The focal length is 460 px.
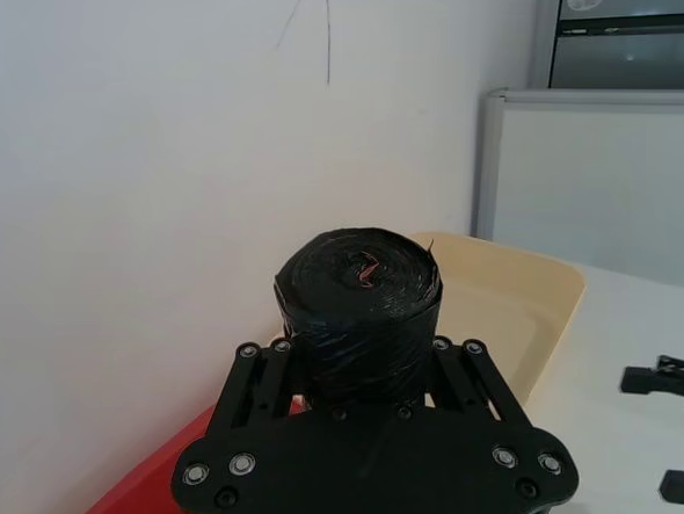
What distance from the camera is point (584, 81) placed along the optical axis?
1.00m

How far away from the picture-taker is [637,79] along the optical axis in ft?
3.09

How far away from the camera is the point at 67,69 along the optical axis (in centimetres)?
30.2

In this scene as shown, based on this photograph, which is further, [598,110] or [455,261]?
[598,110]

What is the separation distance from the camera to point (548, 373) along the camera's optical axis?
1.656ft

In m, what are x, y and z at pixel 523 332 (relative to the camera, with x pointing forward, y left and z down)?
(0.569, -0.229, 0.095)

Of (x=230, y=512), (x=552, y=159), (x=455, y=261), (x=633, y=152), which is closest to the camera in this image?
(x=230, y=512)

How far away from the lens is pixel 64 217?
320 mm

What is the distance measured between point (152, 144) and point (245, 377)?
0.915 feet

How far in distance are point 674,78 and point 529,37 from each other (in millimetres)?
298

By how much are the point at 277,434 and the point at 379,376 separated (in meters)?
0.03

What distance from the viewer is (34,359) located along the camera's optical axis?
0.32 m

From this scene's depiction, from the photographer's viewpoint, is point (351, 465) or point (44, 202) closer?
point (351, 465)

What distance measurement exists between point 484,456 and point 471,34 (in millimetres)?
774

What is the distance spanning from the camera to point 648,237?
2.492 ft

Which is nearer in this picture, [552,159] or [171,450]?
[171,450]

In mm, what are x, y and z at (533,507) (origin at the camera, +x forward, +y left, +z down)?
(89, -38, 50)

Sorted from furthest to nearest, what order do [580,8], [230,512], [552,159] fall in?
1. [580,8]
2. [552,159]
3. [230,512]

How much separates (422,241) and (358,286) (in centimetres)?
55.3

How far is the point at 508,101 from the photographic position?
806 millimetres

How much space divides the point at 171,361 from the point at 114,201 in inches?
6.13

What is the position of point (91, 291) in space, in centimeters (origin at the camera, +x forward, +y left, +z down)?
(34.6, 18.9, 2.6)

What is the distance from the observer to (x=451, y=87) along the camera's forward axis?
0.73 meters
